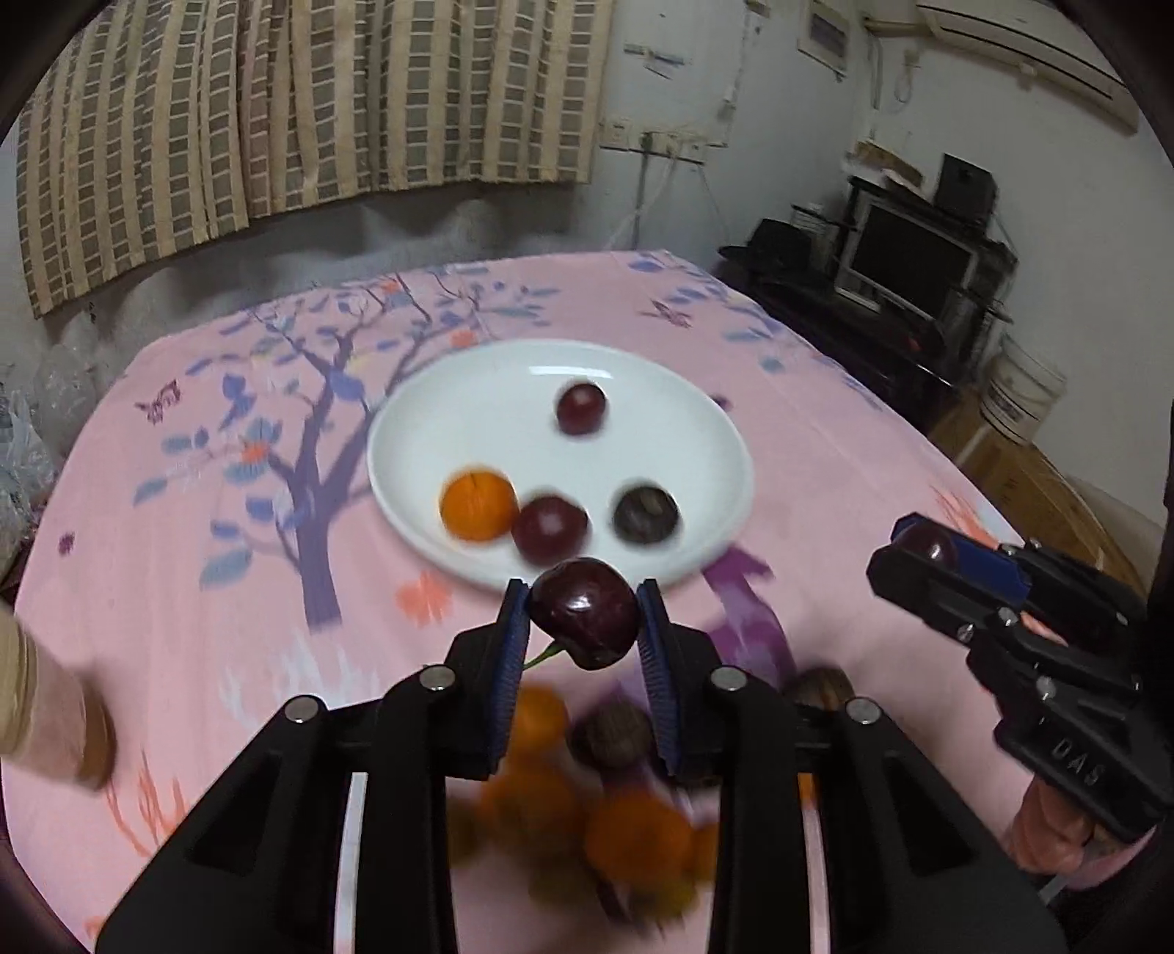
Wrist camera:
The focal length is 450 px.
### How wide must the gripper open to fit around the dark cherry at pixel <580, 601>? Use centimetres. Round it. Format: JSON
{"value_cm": 3}

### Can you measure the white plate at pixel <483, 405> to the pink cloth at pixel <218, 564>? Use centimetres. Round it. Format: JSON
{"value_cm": 23}

